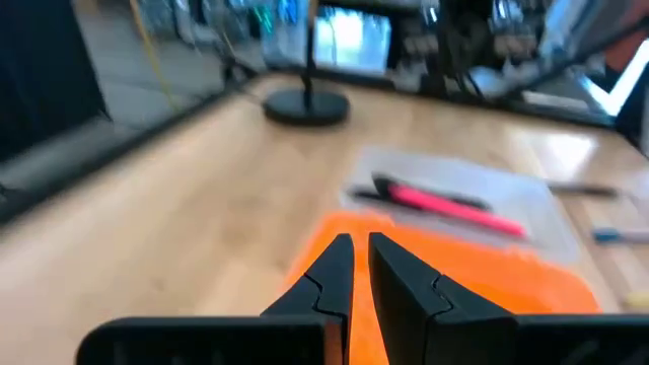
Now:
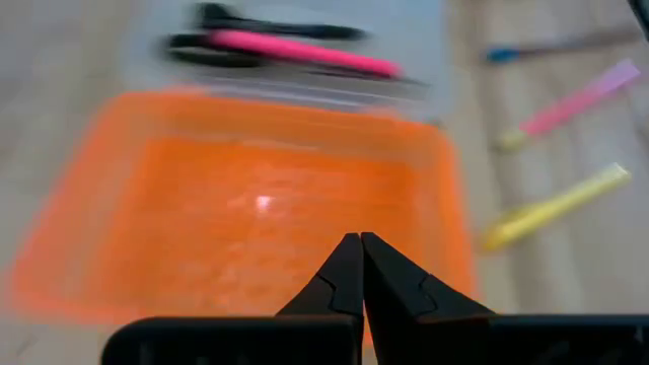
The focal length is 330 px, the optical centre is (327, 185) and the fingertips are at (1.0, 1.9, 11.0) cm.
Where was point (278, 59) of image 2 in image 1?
[435, 209]
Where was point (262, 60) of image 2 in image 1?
[423, 209]
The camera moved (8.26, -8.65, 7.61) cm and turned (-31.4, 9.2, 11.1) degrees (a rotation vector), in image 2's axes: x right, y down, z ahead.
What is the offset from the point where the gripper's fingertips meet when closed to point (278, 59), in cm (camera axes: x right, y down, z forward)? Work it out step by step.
Match in image 1: (435, 209)
Lens distortion: small
Corrected for the turn = (435, 209) rotated by (31.4, -9.2, -11.1) degrees = (372, 0)
Disparity in x = 372 - 278 = 94 px
Pixels from centre = 372 - 327 = 45 px
Depth = (focal length * move right - pixels from centre * move ahead) / disparity = (330 * 8.26 - 45 * 7.61) / 94 = (2725.8 - 342.45) / 94 = 2383.35 / 94 = 25.4 cm
Right of the camera = (x - centre x) * depth / focal length = (278 - 327) * 25.4 / 330 = -3.8 cm
Down from the camera = (y - centre y) * depth / focal length = (59 - 185) * 25.4 / 330 = -9.7 cm
From the fingertips = (right, down, depth) - fingertips = (-3.8, -9.7, 25.4) - (1.0, 1.9, 11.0) = (-4.8, -11.6, 14.4) cm
Between the fingers? no
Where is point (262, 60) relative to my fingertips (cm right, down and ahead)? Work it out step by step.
Match in image 1: (423, 209)
Lens distortion: small
Corrected for the turn = (423, 209) rotated by (31.4, -9.2, -11.1) degrees = (360, 2)
Disparity in x = 360 - 262 = 98 px
Pixels from centre = 360 - 327 = 33 px
Depth = (focal length * move right - pixels from centre * move ahead) / disparity = (330 * 8.26 - 33 * 7.61) / 98 = (2725.8 - 251.13) / 98 = 2474.67 / 98 = 25.3 cm
Right of the camera = (x - centre x) * depth / focal length = (262 - 327) * 25.3 / 330 = -5.0 cm
Down from the camera = (y - centre y) * depth / focal length = (60 - 185) * 25.3 / 330 = -9.6 cm
From the fingertips = (right, down, depth) - fingertips = (-5.0, -9.6, 25.3) - (1.0, 1.9, 11.0) = (-6.0, -11.5, 14.3) cm
Between the fingers? no
